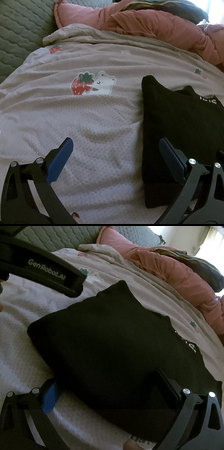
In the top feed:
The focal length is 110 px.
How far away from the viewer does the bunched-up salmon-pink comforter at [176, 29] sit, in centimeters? 29.8cm
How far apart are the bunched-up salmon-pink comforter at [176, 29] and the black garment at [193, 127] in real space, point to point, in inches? 17.4in
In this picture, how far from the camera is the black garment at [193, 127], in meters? 0.149m
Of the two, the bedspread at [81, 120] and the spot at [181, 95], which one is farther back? the spot at [181, 95]
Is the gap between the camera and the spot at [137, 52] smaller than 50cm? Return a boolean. true
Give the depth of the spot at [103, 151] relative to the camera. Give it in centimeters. 13.6cm
